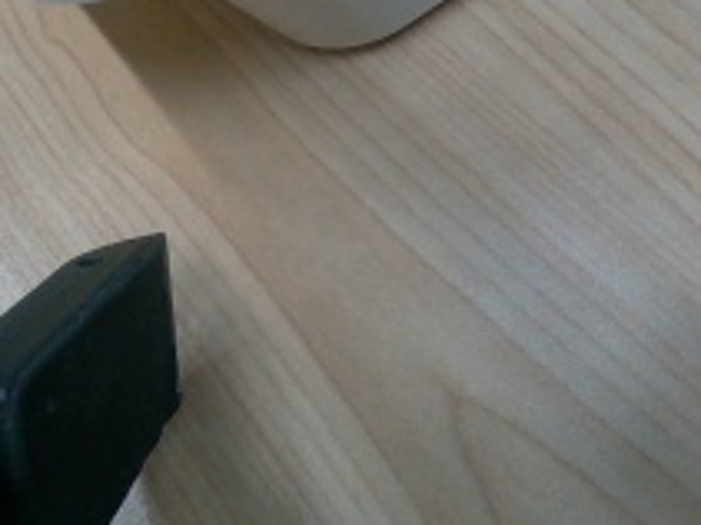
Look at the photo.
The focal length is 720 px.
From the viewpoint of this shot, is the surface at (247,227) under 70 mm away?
no

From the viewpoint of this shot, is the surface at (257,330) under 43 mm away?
no

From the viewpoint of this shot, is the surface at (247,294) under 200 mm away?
yes

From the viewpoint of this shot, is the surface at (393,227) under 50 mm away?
no

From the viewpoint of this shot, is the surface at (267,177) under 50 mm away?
no

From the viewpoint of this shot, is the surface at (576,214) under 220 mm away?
yes

